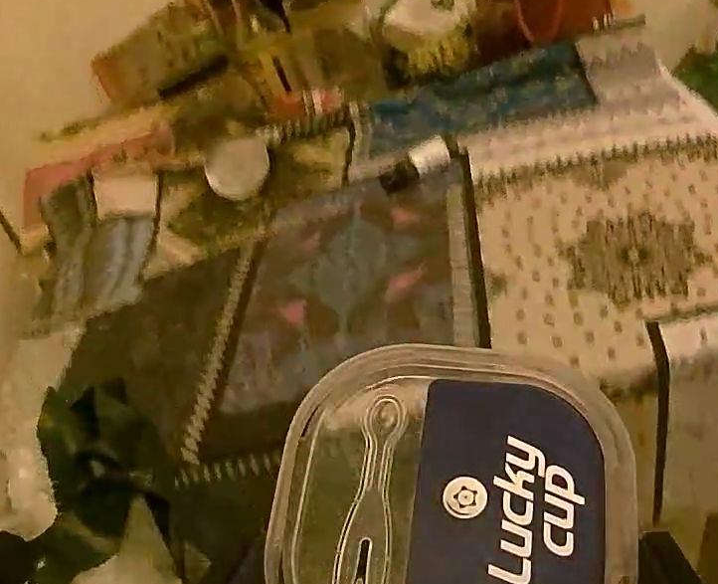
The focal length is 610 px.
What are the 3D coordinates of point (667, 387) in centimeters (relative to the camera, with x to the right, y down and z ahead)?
(17.9, 5.2, 32.0)

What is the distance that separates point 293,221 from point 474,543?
49.3 centimetres

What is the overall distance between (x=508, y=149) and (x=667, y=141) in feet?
0.464

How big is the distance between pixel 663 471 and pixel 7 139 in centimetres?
120.3

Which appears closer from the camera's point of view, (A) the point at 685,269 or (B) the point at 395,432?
(B) the point at 395,432

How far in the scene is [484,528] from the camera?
10.5 centimetres

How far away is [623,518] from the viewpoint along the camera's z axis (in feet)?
0.344

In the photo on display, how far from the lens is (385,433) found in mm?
123

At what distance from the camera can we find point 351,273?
0.479 metres

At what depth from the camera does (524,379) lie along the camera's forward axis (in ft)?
0.411

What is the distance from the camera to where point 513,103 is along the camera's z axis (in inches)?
23.23

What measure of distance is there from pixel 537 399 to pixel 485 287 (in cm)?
29.3

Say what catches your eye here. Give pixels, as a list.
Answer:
- clear box (452, 528)

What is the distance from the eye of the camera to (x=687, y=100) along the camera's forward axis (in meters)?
0.501

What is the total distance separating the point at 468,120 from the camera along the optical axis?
59.6 cm

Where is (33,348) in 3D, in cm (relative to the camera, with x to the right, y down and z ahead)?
(-36.8, 4.9, 61.7)

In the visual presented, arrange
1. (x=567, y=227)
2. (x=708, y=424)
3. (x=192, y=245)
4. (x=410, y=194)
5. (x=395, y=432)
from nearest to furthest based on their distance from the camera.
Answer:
(x=395, y=432)
(x=708, y=424)
(x=567, y=227)
(x=410, y=194)
(x=192, y=245)

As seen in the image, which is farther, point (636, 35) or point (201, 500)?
point (636, 35)
